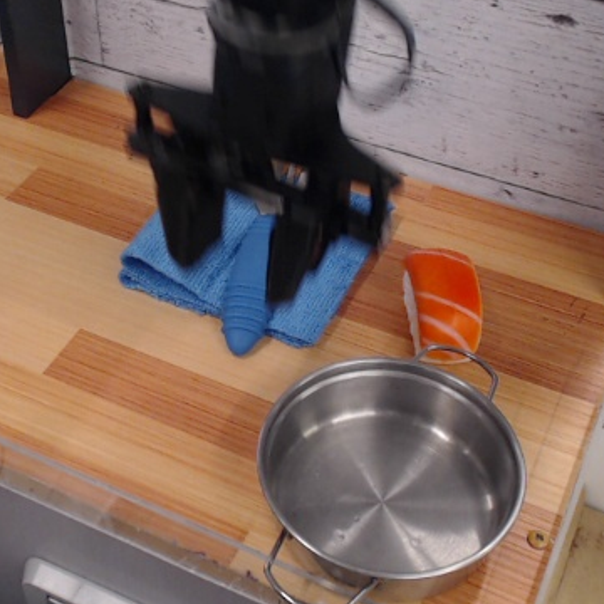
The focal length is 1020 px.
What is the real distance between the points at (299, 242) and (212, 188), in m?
0.041
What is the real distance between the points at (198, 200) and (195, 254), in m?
0.026
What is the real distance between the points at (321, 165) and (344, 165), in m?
0.008
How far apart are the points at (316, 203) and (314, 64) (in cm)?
4.6
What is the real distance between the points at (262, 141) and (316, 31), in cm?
4.3
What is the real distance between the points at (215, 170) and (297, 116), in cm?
4.3
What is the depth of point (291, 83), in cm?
31.5
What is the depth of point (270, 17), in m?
0.303
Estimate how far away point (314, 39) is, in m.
0.304
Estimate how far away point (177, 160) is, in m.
0.354
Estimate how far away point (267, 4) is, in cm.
30.1
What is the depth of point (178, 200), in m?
0.363
